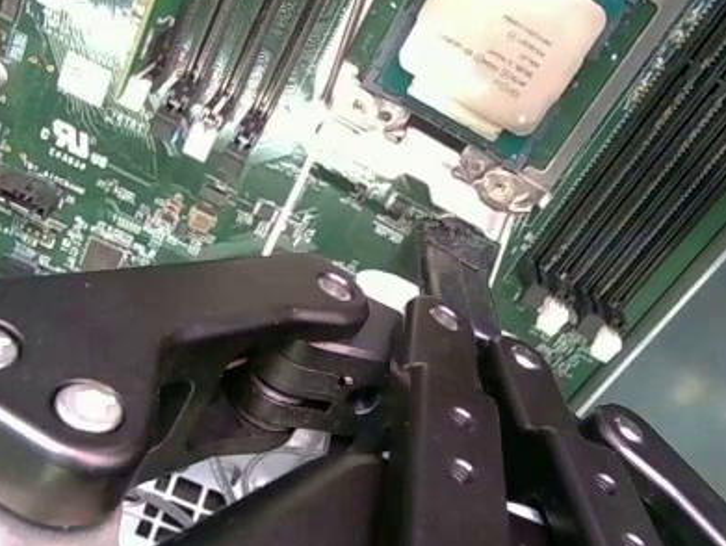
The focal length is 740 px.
The cpu located at (511, 28) appears at a camera distance of 19.0 cm.
Between the spot at (103, 455) and the spot at (422, 51), the one that comes first in depth is the spot at (103, 455).
Between the spot at (43, 223) and the spot at (361, 504), the one that lies farther from the camera is the spot at (43, 223).
The camera is separated from the spot at (381, 377) by 11.6 cm.
The distance from the camera to the spot at (658, 234) is 22.1 cm.
From the viewpoint of this photo, the spot at (446, 216) is 22.6 cm away.
Straight-line distance, the cpu located at (511, 28) to the spot at (446, 216): 5.9 cm.
